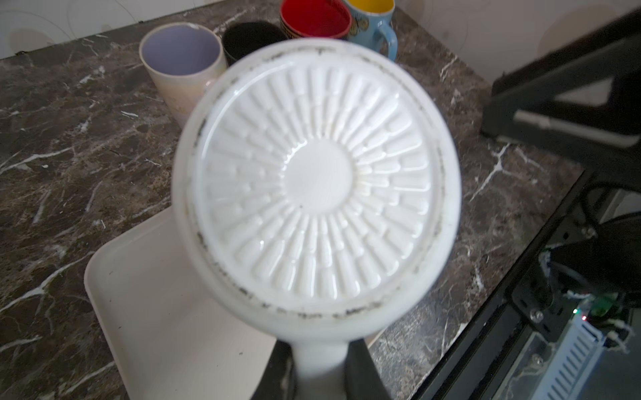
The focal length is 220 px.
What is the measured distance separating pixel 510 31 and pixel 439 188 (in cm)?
64.8

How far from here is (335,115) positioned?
0.070m

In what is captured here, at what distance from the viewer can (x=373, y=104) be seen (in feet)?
0.227

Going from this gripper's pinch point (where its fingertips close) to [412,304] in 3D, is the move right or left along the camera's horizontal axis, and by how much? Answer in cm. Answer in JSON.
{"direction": "right", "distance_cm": 2.8}

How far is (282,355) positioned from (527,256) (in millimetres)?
424

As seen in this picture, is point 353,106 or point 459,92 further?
point 459,92

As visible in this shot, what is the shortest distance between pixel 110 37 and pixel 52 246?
1.172ft

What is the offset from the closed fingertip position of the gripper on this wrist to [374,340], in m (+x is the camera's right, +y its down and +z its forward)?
(0.067, 0.103, 0.169)

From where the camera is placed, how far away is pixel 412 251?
0.210 ft

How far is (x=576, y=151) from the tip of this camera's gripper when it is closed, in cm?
14.9

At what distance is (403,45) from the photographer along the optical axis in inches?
19.63

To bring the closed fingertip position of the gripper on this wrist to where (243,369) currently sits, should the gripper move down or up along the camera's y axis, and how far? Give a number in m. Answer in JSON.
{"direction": "down", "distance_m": 0.118}

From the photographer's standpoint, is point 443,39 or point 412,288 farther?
point 443,39

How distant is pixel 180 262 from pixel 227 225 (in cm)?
26.0

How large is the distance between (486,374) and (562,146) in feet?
0.924

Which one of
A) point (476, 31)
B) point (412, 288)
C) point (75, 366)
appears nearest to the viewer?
point (412, 288)

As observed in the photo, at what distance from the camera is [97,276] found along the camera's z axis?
25.0cm

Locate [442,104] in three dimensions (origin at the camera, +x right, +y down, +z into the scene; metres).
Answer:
(0.245, -0.178, 0.440)

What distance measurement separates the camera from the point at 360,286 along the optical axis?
0.062 metres

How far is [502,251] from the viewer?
0.336m

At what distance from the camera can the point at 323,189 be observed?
0.068 m

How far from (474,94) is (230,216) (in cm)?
57.6

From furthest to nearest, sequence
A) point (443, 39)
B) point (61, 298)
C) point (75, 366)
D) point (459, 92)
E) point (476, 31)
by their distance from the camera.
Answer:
point (443, 39) > point (476, 31) > point (459, 92) > point (61, 298) > point (75, 366)

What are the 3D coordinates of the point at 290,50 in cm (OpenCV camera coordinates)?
(-0.8, -4.2, 6.7)

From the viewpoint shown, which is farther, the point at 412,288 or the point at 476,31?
the point at 476,31

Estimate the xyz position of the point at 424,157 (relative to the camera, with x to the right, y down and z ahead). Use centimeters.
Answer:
(3.3, -1.2, 6.8)

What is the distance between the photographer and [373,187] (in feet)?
0.224
